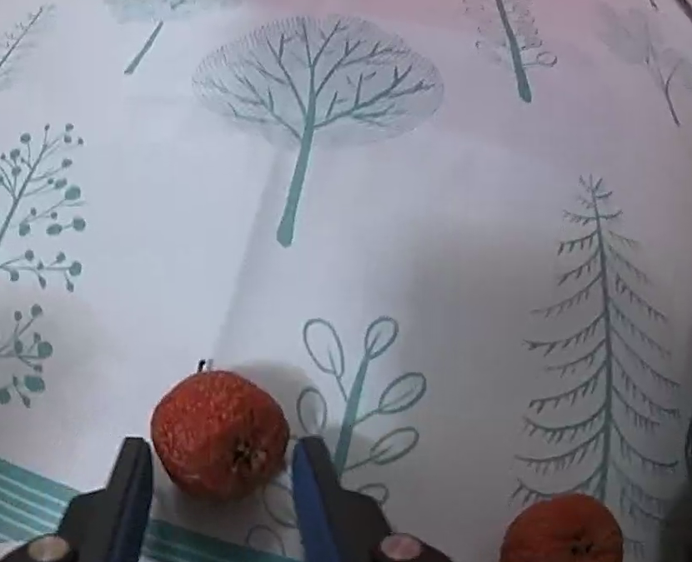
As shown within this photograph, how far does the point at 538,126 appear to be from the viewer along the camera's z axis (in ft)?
0.623

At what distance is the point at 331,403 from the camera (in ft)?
0.435

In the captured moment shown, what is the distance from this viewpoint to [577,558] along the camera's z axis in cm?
9.5

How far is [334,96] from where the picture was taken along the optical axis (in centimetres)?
18.7

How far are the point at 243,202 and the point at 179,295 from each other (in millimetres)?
38

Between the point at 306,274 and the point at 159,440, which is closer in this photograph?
the point at 159,440

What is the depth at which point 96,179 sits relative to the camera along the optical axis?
0.163 metres

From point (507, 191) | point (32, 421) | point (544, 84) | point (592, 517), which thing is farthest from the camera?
point (544, 84)

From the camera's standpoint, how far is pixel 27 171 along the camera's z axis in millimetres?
163

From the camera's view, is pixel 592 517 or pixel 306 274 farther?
pixel 306 274

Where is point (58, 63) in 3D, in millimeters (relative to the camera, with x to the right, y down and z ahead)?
(-127, -106, 195)

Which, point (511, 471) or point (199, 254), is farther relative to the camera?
point (199, 254)

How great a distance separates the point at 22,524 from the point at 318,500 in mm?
87

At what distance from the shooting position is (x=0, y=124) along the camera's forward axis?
176mm

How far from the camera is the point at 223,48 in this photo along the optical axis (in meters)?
0.200

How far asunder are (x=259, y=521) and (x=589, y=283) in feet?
0.414

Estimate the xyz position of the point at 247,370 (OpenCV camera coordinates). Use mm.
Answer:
(-27, 24, 135)

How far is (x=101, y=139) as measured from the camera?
17.2cm

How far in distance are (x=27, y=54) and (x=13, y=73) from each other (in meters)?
0.016

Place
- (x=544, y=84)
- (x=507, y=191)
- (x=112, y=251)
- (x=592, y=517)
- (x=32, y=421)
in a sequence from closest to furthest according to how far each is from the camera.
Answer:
(x=592, y=517), (x=32, y=421), (x=112, y=251), (x=507, y=191), (x=544, y=84)

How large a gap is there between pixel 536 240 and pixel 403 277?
0.050 metres

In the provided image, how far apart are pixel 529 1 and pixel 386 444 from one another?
0.806 feet

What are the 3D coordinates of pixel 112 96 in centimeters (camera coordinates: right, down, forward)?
(-9.2, -7.8, 18.4)
